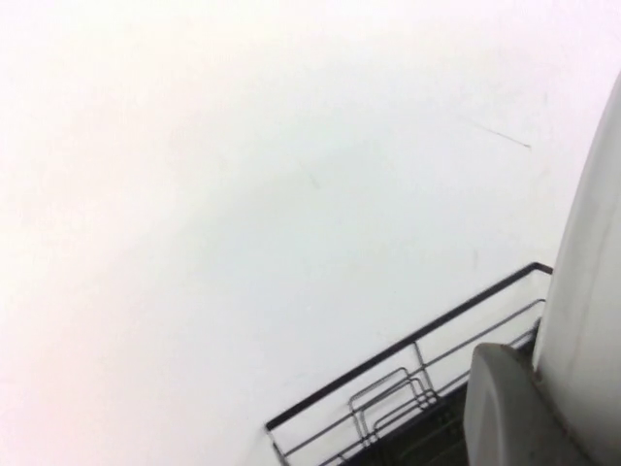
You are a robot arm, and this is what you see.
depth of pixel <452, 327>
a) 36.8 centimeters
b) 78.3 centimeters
b) 78.3 centimeters
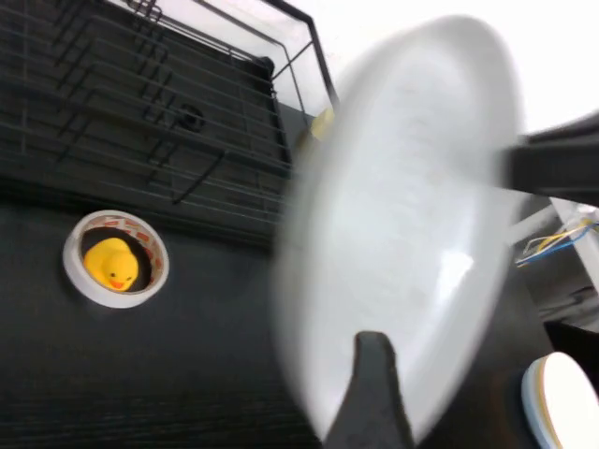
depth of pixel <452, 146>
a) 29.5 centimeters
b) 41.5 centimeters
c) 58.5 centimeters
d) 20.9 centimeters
a) 29.5 centimeters
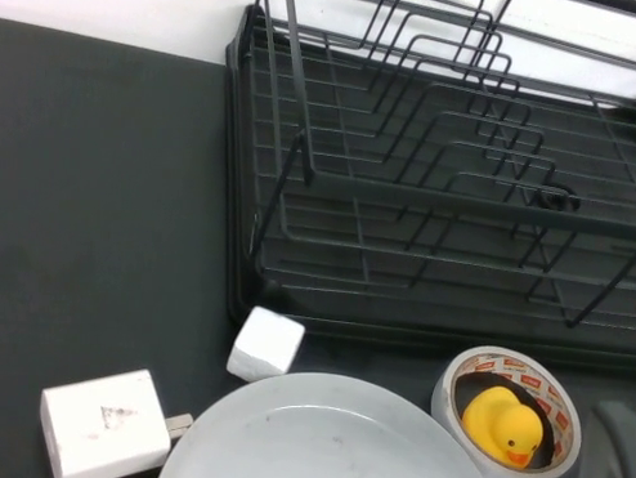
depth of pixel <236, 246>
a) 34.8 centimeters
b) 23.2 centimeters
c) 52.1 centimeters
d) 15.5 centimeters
c) 52.1 centimeters
